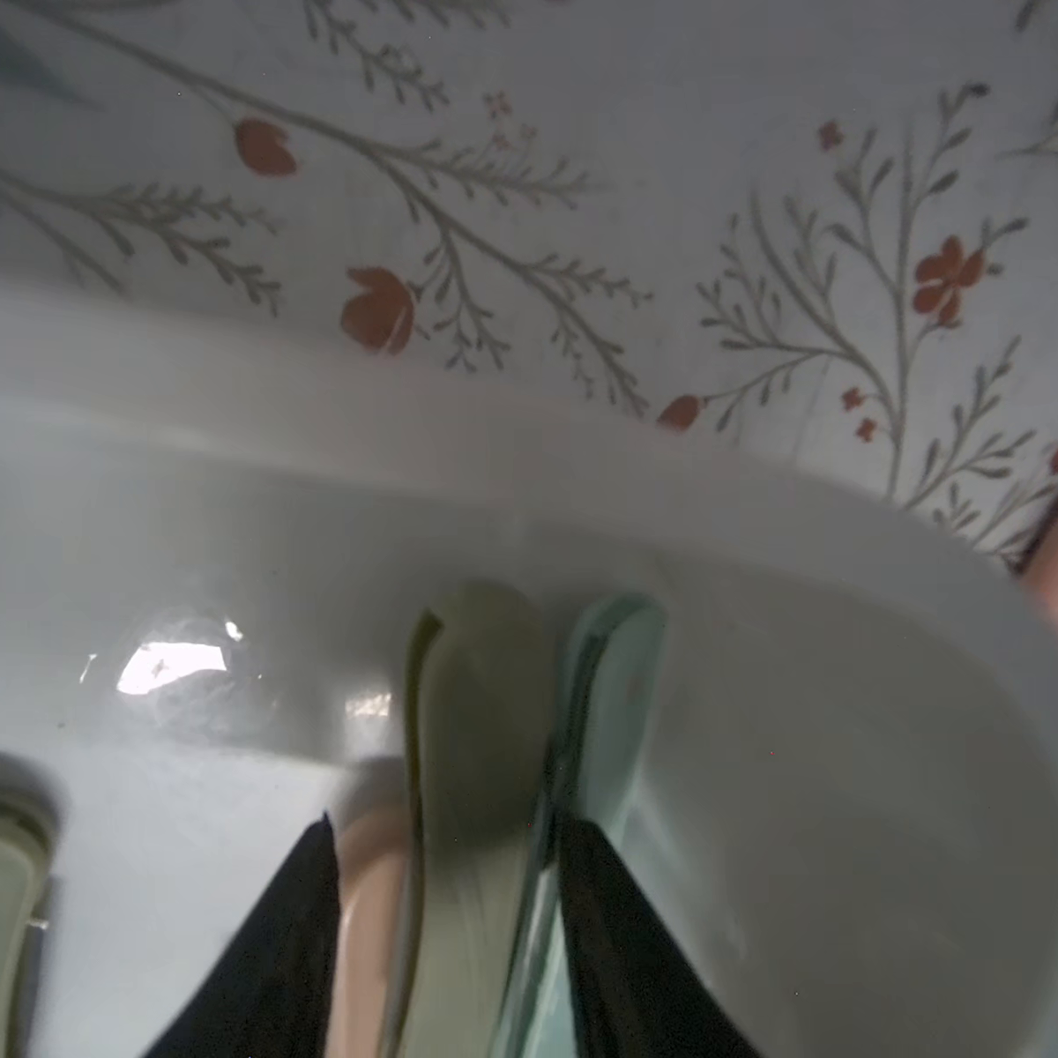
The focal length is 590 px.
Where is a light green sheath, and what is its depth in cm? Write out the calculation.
Pixel: (465, 857)
Edges: (414, 817), (531, 826)
Apparent size = sqrt((531 - 414)**2 + (826 - 817)**2) = 117 px
True size ~ 1.9 cm
Distance from the camera = focal length * true size / apparent size = 590 * 1.9 / 117 = 9.6 cm
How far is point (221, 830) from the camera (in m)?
0.108
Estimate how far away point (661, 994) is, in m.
0.062
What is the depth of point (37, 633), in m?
0.092
